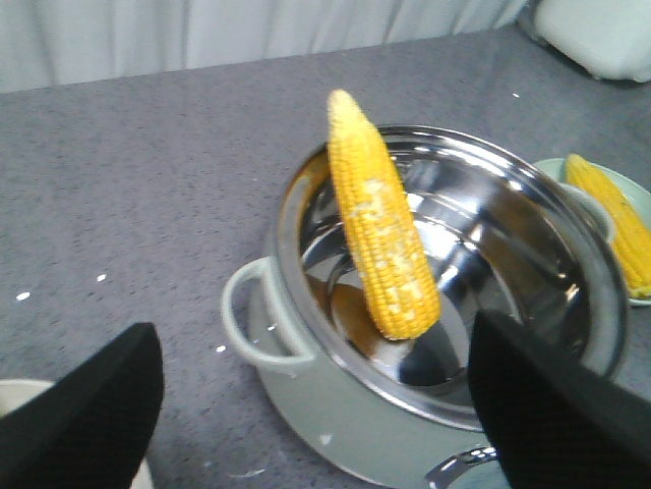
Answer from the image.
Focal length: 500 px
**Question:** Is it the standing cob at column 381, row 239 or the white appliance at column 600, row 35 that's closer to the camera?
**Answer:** the standing cob

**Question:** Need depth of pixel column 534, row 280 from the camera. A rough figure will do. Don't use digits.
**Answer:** fifteen inches

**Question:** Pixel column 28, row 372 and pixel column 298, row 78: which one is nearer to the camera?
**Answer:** pixel column 28, row 372

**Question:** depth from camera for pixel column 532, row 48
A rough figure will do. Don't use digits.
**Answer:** thirty-two inches

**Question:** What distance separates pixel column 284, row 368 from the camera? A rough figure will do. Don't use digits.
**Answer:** eleven inches

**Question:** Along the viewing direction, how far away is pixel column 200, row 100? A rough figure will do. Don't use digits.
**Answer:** twenty-two inches

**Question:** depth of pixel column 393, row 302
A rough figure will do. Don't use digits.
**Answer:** thirteen inches

